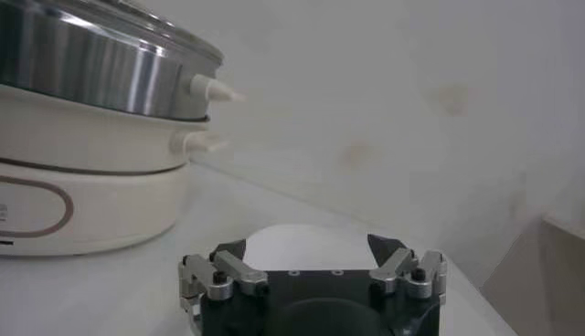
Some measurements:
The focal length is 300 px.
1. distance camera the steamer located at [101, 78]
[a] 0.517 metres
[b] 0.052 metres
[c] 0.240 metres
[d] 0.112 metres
[c]
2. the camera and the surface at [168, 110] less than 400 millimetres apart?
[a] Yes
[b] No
[a]
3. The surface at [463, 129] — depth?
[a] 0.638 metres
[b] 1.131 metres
[a]
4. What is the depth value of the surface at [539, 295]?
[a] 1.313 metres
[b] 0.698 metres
[b]
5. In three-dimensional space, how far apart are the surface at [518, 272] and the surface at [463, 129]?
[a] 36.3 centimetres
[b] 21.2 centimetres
[a]
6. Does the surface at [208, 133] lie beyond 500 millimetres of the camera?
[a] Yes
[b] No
[b]
